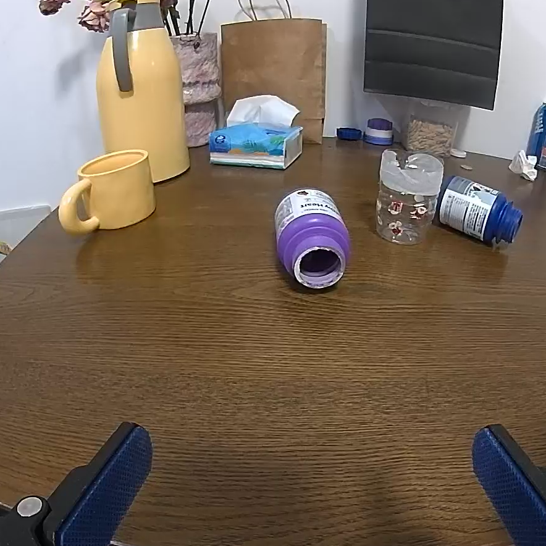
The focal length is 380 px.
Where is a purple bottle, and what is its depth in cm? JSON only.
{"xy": [311, 233], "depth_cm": 29.8}
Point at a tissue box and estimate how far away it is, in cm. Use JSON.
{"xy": [246, 144], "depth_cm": 55.4}
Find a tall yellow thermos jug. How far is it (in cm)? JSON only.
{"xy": [139, 80], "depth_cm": 42.0}
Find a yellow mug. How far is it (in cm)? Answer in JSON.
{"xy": [115, 189], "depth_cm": 38.8}
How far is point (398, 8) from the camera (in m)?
0.49
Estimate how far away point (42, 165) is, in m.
0.79
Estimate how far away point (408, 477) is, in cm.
20.2
